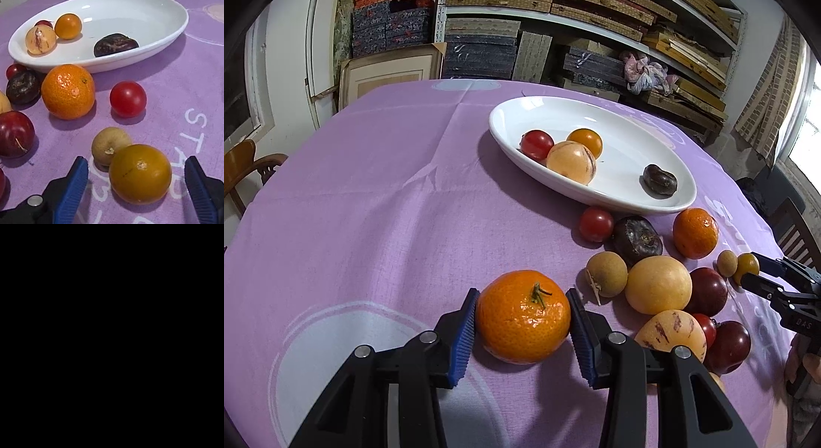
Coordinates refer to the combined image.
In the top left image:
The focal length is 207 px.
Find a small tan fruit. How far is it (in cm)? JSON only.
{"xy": [110, 145], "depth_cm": 13.7}
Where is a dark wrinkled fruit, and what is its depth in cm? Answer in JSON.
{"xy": [116, 45], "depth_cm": 20.9}
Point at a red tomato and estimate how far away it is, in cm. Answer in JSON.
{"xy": [128, 99], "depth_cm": 16.5}
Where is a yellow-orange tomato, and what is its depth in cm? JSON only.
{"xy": [68, 25], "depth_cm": 25.6}
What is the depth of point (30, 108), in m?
0.20
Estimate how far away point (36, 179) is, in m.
0.14
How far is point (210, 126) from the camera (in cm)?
17.0
